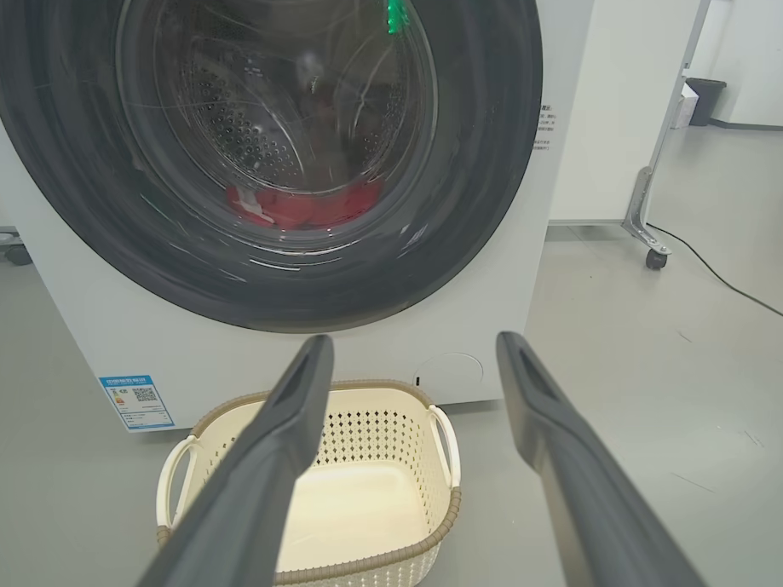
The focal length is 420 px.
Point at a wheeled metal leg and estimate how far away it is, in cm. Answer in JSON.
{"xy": [633, 223], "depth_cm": 115.9}
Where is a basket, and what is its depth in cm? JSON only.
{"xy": [376, 500], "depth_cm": 52.4}
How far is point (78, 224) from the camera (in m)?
0.389
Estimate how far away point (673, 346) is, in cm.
81.2
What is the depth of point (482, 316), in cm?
54.6
